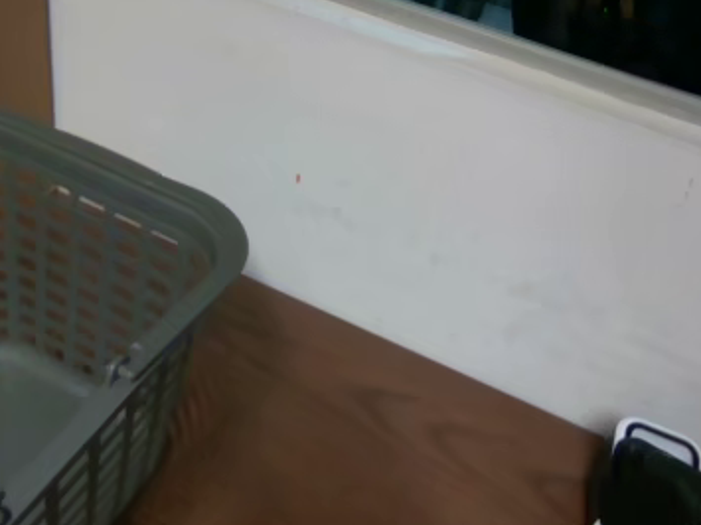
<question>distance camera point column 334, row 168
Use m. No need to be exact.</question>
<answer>roughly 0.70 metres</answer>
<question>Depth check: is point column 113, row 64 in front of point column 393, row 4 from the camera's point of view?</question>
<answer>no</answer>
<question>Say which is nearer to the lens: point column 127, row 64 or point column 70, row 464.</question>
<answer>point column 70, row 464</answer>
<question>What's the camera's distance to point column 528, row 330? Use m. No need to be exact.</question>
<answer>roughly 0.73 metres</answer>
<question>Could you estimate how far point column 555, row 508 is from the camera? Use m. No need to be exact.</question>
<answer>roughly 0.68 metres</answer>
